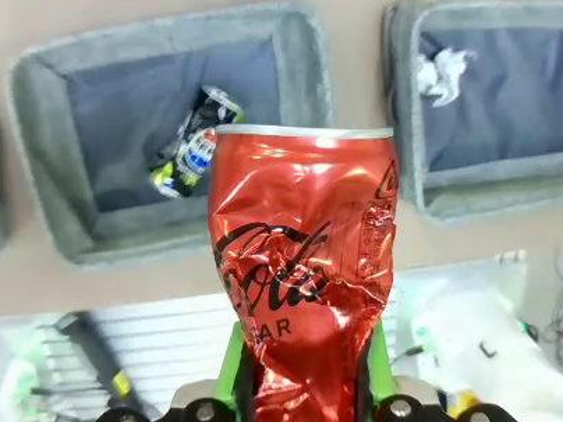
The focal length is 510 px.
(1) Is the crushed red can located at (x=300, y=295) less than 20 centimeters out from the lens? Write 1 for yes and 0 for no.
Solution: 1
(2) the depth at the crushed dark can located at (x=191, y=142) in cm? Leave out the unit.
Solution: 48.0
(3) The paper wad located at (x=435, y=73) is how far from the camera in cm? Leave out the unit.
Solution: 48.6
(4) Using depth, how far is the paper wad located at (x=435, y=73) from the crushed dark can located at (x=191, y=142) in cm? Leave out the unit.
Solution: 25.4
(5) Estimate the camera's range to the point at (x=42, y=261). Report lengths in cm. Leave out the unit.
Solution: 55.0
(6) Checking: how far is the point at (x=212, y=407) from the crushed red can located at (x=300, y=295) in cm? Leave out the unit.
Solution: 3.6
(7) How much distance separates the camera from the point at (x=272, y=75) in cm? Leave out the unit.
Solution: 50.1
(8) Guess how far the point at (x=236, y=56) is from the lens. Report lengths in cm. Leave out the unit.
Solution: 48.8
